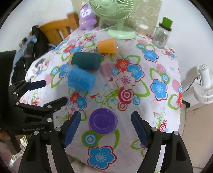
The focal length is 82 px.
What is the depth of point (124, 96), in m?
0.250
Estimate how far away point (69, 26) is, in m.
0.522
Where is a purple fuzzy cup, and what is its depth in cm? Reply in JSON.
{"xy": [103, 120], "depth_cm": 15.3}
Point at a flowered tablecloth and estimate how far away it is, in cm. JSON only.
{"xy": [152, 74], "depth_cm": 27.3}
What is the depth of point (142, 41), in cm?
35.7
